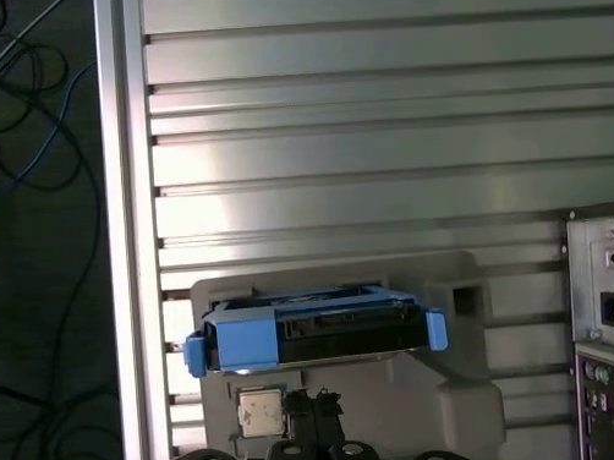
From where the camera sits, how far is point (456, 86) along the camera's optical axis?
0.387 metres

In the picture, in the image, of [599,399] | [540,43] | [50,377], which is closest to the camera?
[599,399]

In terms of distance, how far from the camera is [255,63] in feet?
1.231

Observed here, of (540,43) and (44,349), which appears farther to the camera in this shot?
(44,349)

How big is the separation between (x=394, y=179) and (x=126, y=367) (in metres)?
0.250

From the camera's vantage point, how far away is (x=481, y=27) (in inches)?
15.40

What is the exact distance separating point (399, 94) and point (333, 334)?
0.234 meters

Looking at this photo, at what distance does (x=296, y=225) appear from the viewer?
372mm

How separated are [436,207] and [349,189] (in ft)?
0.226

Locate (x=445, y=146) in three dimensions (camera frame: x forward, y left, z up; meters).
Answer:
(0.384, -0.107, 0.065)

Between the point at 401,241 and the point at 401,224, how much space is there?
0.043ft

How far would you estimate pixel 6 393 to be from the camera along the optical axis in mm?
1044

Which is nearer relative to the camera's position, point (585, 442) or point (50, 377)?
point (585, 442)

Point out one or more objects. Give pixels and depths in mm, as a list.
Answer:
- grey holder (461, 394): 230 mm
- ribbed metal table (373, 103): 381 mm

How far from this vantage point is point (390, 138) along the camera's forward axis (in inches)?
15.00

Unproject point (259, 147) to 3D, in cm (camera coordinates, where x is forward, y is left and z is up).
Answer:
(37.3, 3.7, 6.3)

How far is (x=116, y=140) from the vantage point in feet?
1.187

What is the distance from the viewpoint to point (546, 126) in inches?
15.42
